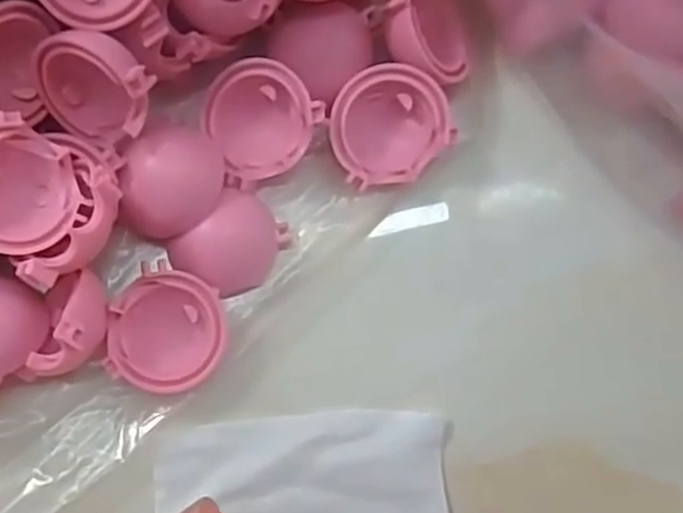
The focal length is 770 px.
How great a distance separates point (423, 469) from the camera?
0.661ft

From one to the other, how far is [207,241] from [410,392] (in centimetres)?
6.6

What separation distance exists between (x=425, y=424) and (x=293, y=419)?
3.4 centimetres

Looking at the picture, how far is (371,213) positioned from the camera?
8.35 inches

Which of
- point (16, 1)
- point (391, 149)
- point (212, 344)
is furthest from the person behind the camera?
point (391, 149)

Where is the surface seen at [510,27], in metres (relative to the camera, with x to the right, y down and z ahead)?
(0.040, -0.056, 0.206)

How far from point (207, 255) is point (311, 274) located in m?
0.029

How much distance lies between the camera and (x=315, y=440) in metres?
0.198

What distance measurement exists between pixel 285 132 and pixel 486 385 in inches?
3.34

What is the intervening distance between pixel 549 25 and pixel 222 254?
0.098 m

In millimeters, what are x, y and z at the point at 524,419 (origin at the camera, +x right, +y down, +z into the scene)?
(46, 43, 211)

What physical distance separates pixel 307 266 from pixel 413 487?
0.063 metres

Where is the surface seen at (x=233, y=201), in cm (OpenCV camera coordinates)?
(-2.8, -1.4, 19.7)

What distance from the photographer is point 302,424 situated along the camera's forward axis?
7.80 inches

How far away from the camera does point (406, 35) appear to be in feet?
0.653

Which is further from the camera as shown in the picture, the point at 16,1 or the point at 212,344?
the point at 212,344

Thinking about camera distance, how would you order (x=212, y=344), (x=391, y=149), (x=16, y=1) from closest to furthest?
1. (x=16, y=1)
2. (x=212, y=344)
3. (x=391, y=149)

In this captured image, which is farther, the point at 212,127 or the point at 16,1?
the point at 212,127

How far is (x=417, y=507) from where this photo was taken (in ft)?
0.656

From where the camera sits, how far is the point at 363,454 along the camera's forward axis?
0.654 feet

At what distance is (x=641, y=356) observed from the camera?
223mm

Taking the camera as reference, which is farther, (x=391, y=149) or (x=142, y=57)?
(x=391, y=149)

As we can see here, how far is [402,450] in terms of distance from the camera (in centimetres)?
20.1
